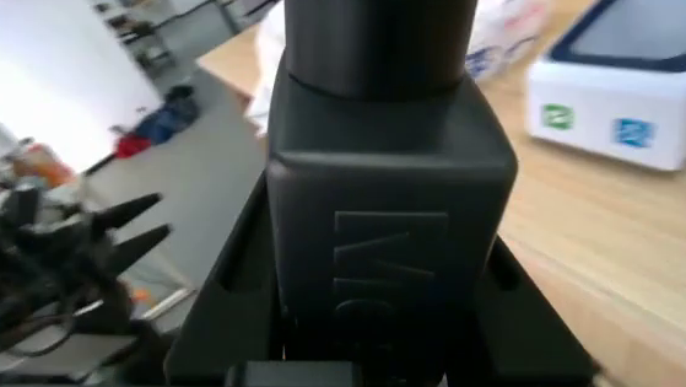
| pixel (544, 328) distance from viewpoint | 0.08 metres |
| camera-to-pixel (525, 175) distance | 0.29 metres |
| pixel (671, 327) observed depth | 0.19 metres |
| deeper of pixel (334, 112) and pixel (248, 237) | Pixel (248, 237) |
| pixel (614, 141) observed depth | 0.26 metres |
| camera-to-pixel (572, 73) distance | 0.26 metres |
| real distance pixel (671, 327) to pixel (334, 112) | 0.21 metres |
